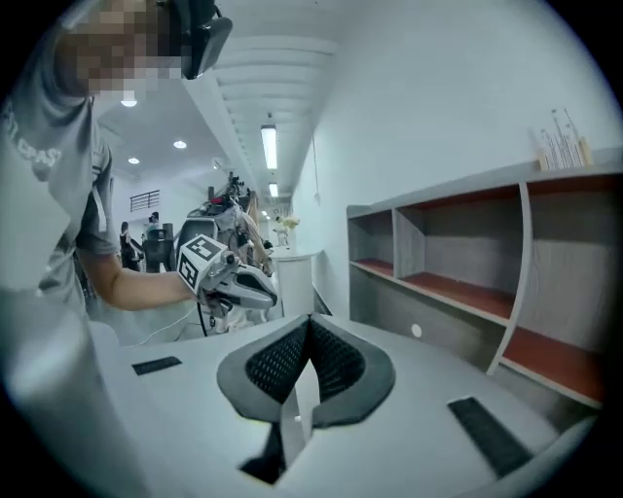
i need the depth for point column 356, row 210 About 620 mm.
